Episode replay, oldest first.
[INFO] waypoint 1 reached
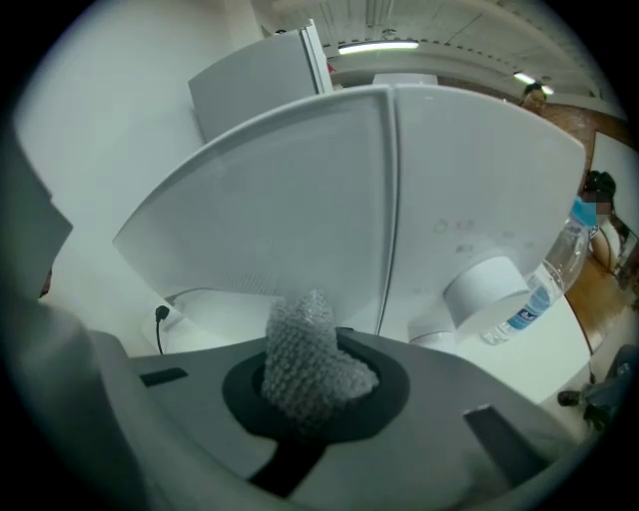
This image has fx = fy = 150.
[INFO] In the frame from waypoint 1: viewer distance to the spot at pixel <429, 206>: 6.9 cm
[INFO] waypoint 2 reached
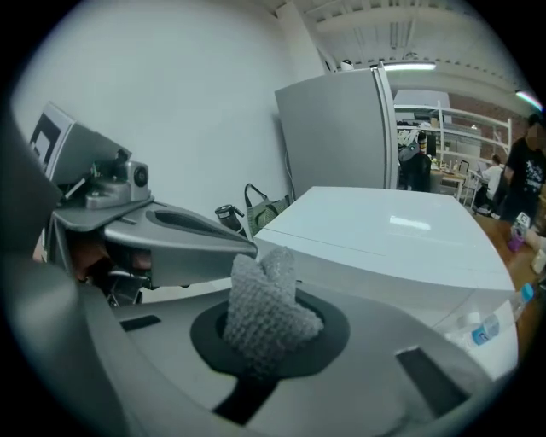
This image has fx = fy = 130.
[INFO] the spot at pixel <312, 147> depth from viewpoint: 60.5 cm
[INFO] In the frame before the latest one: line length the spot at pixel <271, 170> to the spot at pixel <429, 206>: 8.4 cm
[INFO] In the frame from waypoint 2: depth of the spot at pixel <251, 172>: 65.2 cm
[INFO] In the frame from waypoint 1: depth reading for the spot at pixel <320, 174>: 6.7 cm
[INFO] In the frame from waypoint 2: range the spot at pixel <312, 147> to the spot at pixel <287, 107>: 24.7 cm
